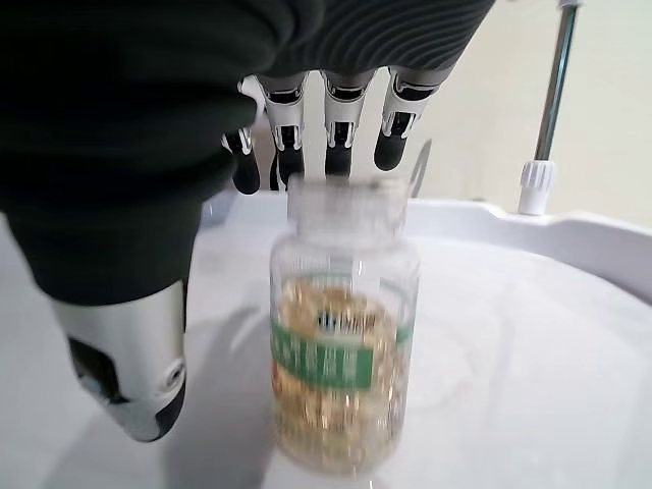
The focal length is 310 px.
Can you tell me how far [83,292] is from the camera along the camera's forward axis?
0.154 feet

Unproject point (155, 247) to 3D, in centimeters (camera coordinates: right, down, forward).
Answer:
(-2.5, 0.0, 4.7)

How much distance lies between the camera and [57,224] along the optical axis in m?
0.04

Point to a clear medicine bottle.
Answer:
[341, 351]

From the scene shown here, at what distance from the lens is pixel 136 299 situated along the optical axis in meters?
0.05

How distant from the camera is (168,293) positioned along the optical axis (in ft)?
0.17

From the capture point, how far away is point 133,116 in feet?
0.12

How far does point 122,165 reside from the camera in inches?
1.57

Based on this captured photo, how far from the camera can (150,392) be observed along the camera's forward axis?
0.06m

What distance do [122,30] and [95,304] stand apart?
3.8 cm

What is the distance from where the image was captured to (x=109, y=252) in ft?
0.15

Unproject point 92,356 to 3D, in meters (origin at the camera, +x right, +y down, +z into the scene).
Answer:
(-0.039, 0.019, 0.054)
